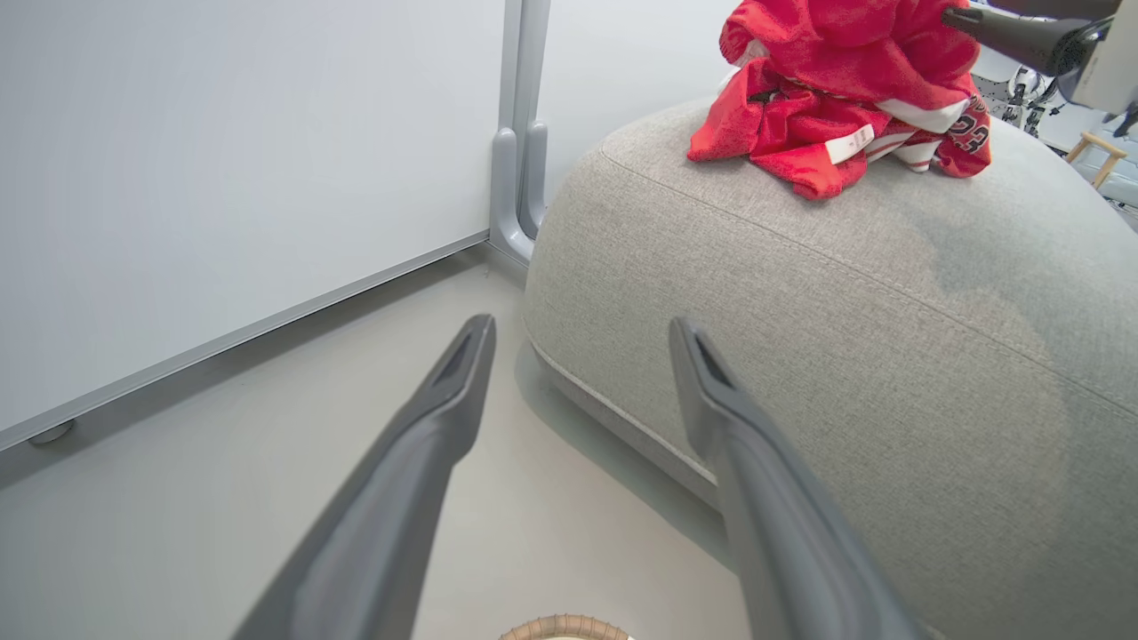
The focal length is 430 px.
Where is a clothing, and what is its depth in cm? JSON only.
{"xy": [851, 90], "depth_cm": 30.2}
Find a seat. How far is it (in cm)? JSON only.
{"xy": [914, 308], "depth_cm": 26.5}
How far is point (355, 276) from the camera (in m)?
0.553
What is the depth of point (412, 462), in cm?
6.7
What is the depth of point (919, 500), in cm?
27.6
